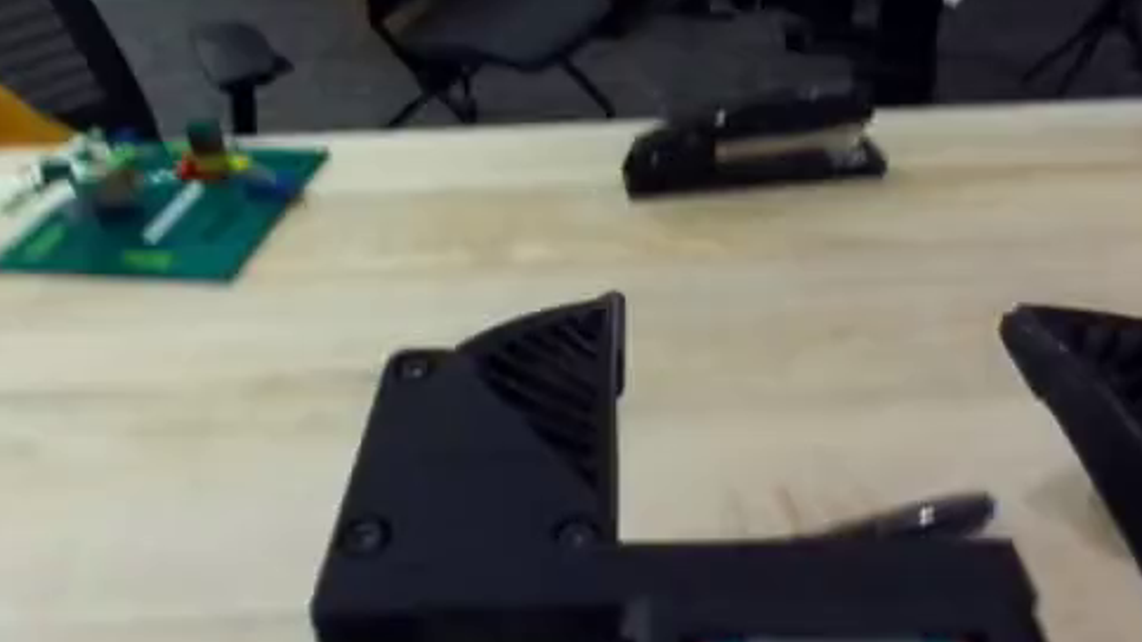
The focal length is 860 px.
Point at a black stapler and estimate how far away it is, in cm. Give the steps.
Pixel: (772, 140)
Edges: (631, 150), (861, 129)
Span in pixels = sqrt((861 - 631)^2 + (150 - 129)^2) = 231 px
Actual span: about 16.2 cm
Distance from the camera = focal length * actual span / span in pixels = 860 * 16.2 / 231 = 60.3 cm
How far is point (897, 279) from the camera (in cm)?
47.6
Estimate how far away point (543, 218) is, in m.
0.528
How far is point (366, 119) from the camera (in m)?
2.234
